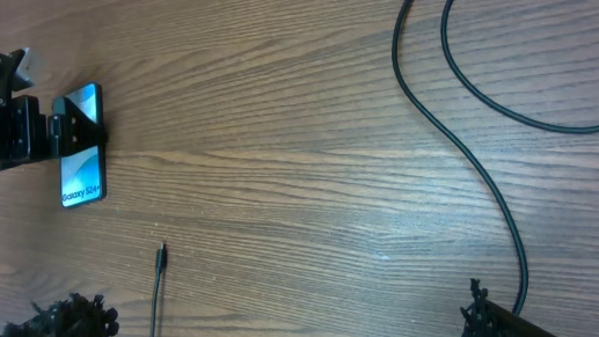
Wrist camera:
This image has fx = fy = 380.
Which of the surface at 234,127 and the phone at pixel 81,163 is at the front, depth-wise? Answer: the surface at 234,127
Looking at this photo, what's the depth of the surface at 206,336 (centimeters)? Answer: roughly 37.7 centimeters
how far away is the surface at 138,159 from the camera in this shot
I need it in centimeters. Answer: roughly 45.0 centimeters
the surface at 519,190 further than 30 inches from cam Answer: nope
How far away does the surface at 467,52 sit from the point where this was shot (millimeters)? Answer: roughly 325 millimeters
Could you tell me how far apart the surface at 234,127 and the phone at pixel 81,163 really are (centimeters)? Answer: roughly 22.5 centimeters
